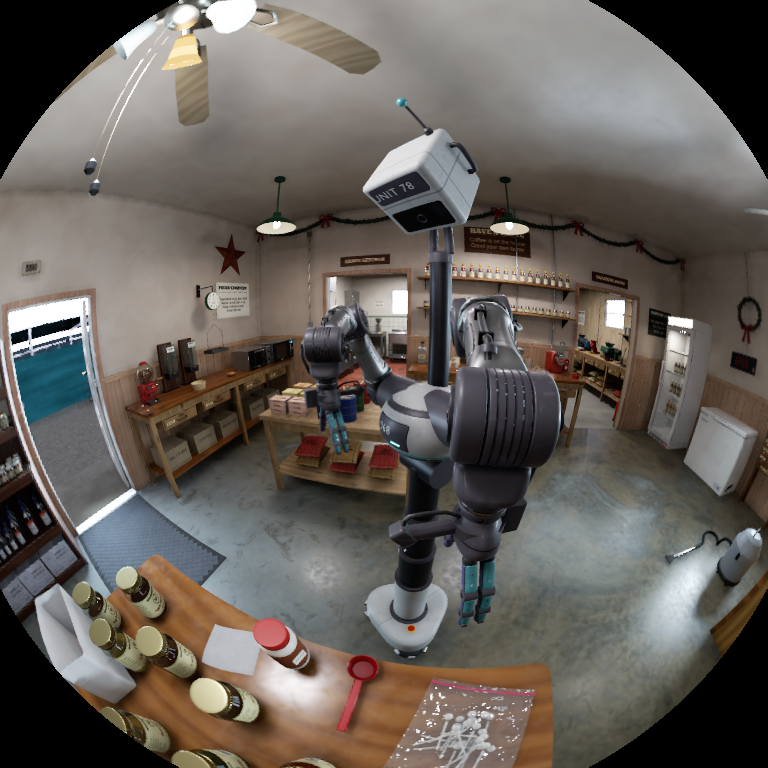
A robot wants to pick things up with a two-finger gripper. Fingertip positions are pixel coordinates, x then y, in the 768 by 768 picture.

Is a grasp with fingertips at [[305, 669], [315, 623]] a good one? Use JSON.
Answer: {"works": false, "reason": "misses"}

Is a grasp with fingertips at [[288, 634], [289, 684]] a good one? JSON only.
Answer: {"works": false, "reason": "finger_hits_object"}

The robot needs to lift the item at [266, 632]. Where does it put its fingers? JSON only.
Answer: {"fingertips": [[259, 653], [296, 627]]}

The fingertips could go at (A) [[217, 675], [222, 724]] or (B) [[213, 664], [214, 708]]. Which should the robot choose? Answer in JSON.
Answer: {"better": "A", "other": "finger_hits_object"}

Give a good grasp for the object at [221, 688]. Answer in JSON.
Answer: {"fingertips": [[214, 720], [222, 678]]}

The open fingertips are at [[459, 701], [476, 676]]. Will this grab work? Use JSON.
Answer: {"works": true}

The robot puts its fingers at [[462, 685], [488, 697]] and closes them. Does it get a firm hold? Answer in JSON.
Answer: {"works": false, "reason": "slips"}

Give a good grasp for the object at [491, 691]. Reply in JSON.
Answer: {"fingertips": [[471, 704], [479, 678]]}

